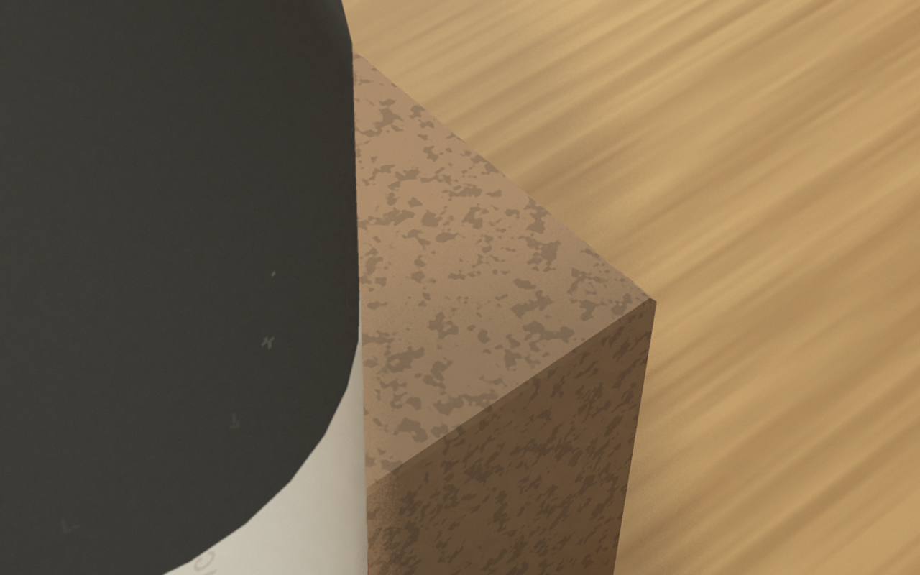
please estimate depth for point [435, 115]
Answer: 17.2 inches
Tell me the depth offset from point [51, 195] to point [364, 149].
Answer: 6.5 inches
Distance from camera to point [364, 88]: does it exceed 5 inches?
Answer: Yep
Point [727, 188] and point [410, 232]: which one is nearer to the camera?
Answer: Point [410, 232]
